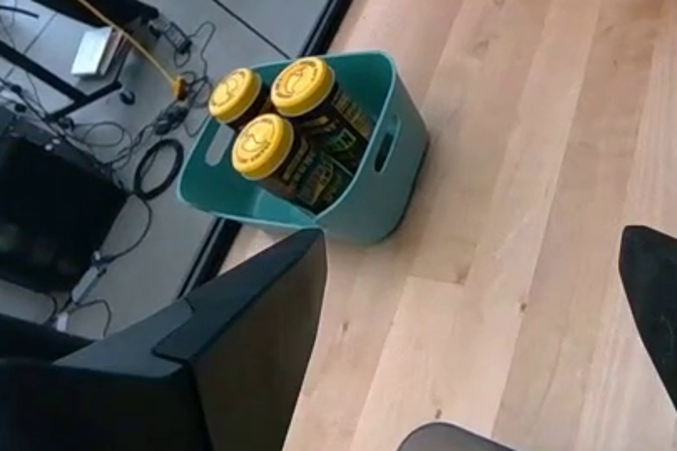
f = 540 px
With a tolerance of 5 cm, is the gripper pointed at the tray @ column 376, row 182?
Answer: No.
